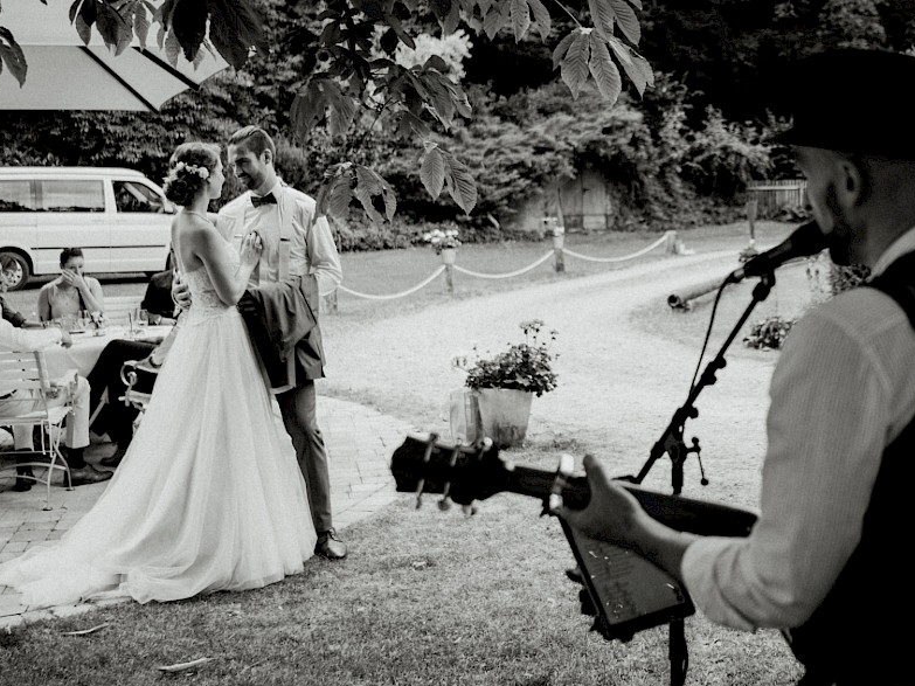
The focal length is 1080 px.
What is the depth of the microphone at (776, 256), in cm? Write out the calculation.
Edge pixels: (726, 280), (826, 236)
Real span across the view ≈ 19.6 cm
Span in the image = √((826 - 726)² + (280 - 236)²) = 109 px
Depth = focal length × real span / span in the image = 1080 × 19.6 / 109 = 194.2 cm
